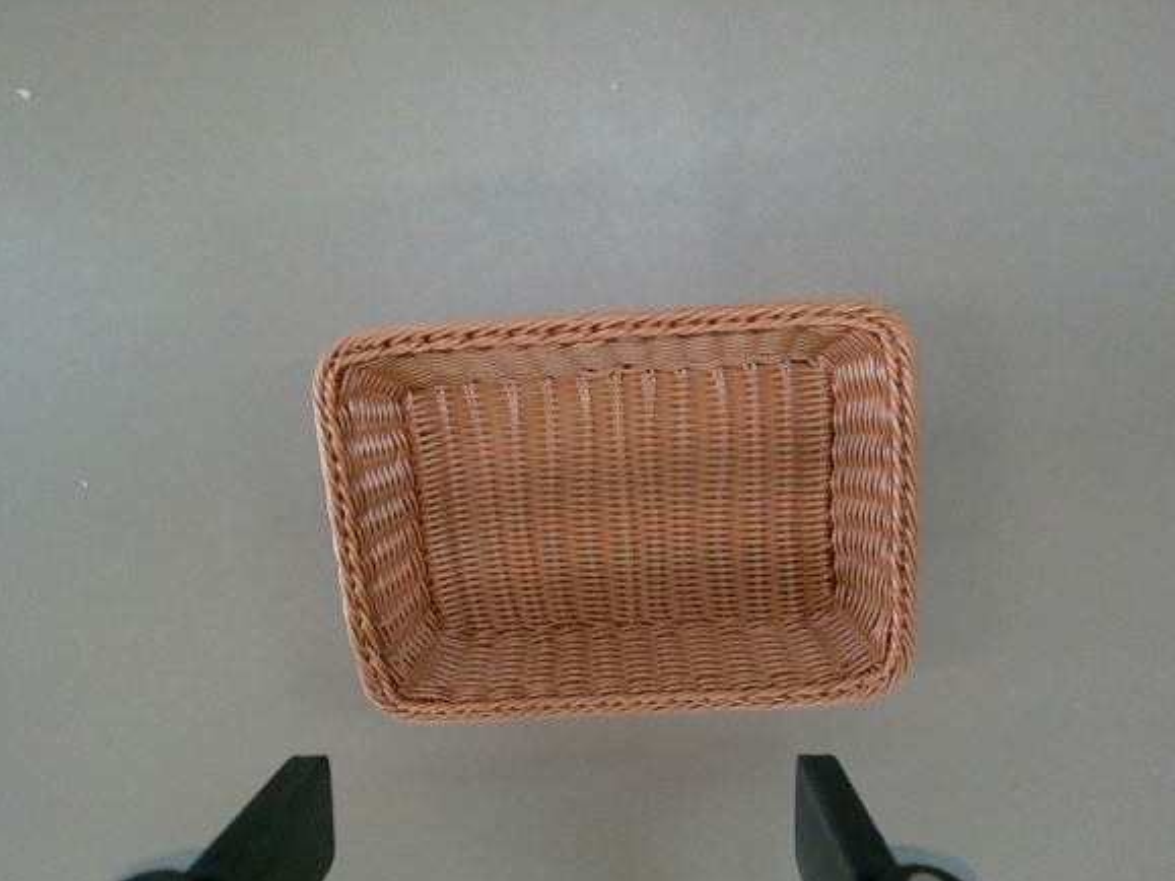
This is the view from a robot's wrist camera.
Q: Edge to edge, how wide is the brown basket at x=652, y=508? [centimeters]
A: 24.0 centimeters.
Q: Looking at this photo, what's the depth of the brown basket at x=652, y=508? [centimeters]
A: 51.4 centimeters.
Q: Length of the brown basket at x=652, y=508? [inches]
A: 13.2 inches.
